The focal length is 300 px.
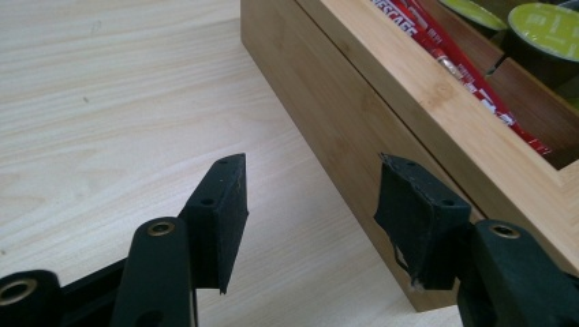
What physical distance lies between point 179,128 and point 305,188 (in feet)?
0.29

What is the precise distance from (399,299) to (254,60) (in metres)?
0.19

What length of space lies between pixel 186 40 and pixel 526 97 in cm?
23.1

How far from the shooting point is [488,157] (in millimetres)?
93

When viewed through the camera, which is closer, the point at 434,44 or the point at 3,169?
the point at 434,44

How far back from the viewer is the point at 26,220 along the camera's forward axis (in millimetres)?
151

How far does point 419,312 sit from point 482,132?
96 mm

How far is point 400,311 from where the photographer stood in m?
0.15

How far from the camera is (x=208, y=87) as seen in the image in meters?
0.21

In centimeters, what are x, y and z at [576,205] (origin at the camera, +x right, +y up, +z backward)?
(8.5, -1.2, -8.7)

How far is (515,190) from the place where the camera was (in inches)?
3.44

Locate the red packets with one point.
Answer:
(463, 64)

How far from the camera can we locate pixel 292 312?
14.2 centimetres

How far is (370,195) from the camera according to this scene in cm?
15.0

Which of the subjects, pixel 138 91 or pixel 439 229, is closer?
pixel 439 229

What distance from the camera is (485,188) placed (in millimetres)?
91

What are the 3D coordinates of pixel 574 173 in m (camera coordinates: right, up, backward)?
(0.091, -0.003, -0.094)

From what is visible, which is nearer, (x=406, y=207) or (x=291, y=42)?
(x=406, y=207)
